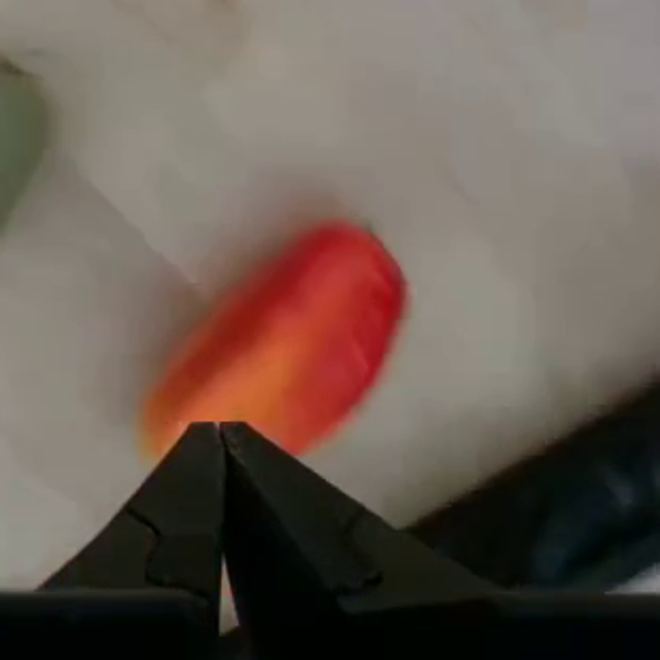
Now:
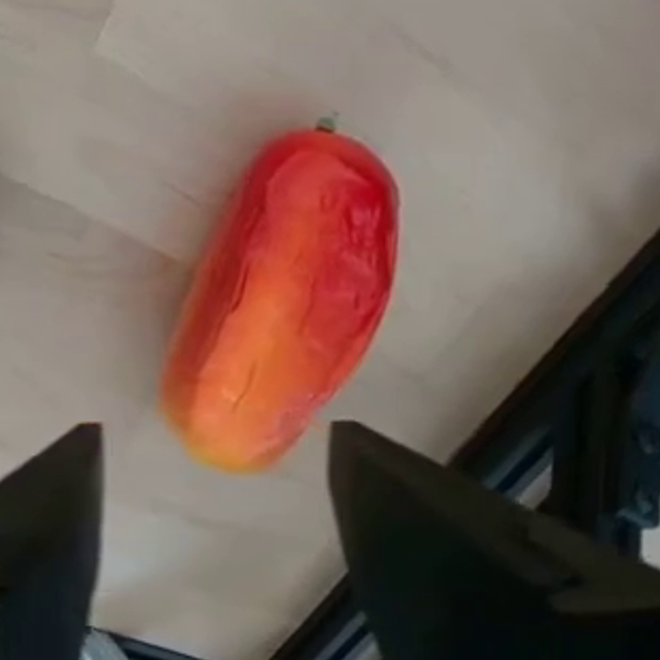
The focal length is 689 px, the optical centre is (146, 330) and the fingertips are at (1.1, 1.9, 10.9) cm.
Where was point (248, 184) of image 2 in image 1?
[290, 254]
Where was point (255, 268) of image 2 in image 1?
[275, 326]
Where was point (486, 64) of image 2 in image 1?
[510, 228]
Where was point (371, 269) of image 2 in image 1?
[366, 360]
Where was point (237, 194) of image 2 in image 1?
[276, 261]
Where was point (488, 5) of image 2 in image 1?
[527, 180]
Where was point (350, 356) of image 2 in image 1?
[325, 431]
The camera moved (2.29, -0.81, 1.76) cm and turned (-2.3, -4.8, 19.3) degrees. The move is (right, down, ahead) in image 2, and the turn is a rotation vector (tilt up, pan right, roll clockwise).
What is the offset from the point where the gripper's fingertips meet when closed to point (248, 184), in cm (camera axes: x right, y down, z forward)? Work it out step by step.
Match in image 1: (290, 254)
Lens distortion: small
Without the rotation = (290, 254) rotated by (2.3, 4.8, -19.3) degrees = (312, 170)
Shift in x = 312 - 248 = 64 px
Pixels from centre = 312 - 146 = 166 px
Depth = (focal length * move right - pixels from centre * move ahead) / shift = (689 * 2.29 - 166 * 1.76) / 64 = (1577.81 - 292.16) / 64 = 1285.65 / 64 = 20.1 cm
Right of the camera = (x - centre x) * depth / focal length = (248 - 146) * 20.1 / 689 = 3.0 cm
Down from the camera = (y - centre y) * depth / focal length = (184 - 330) * 20.1 / 689 = -4.3 cm
From the fingertips = (right, down, depth) - fingertips = (3.0, -4.3, 20.1) - (1.1, 1.9, 10.9) = (1.9, -6.2, 9.2) cm
If I closed now, would that point be between the fingertips? no
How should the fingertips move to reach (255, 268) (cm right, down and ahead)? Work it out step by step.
Match in image 1: (275, 326)
Lens distortion: small
Without the rotation = (275, 326) rotated by (2.3, 4.8, -19.3) degrees = (322, 245)
Shift in x = 322 - 255 = 67 px
Pixels from centre = 322 - 146 = 176 px
Depth = (focal length * move right - pixels from centre * move ahead) / shift = (689 * 2.29 - 176 * 1.76) / 67 = (1577.81 - 309.76) / 67 = 1268.05 / 67 = 18.9 cm
Right of the camera = (x - centre x) * depth / focal length = (255 - 146) * 18.9 / 689 = 3.0 cm
Down from the camera = (y - centre y) * depth / focal length = (268 - 330) * 18.9 / 689 = -1.7 cm
From the fingertips = (right, down, depth) - fingertips = (3.0, -1.7, 18.9) - (1.1, 1.9, 10.9) = (1.9, -3.6, 8.0) cm
If I closed now, would that point be between the fingertips? no
